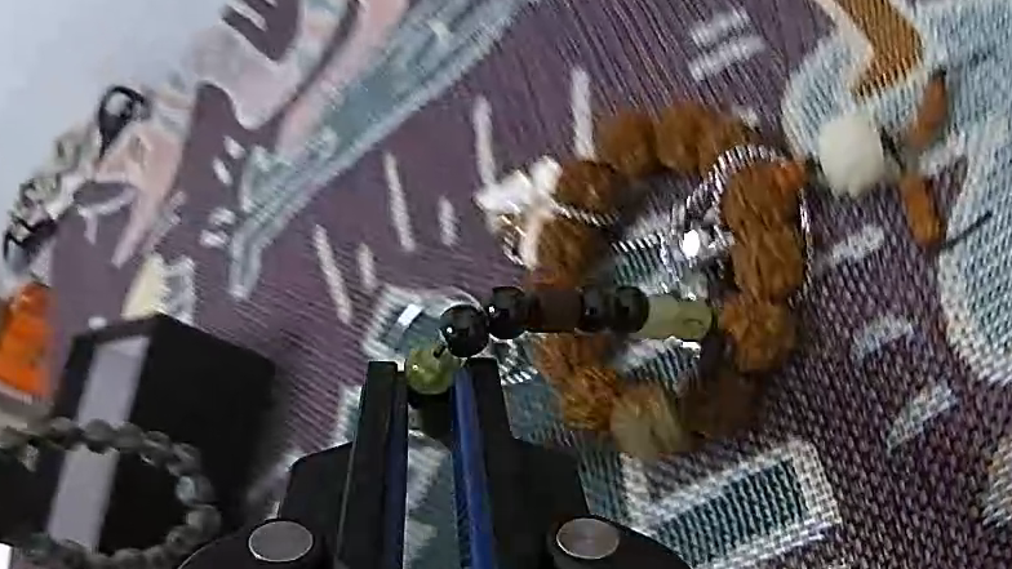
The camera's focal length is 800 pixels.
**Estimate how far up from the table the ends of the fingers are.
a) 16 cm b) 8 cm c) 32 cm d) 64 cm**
b)

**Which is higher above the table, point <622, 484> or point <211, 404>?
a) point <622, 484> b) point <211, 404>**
b)

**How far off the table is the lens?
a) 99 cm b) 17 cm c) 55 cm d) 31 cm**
b)

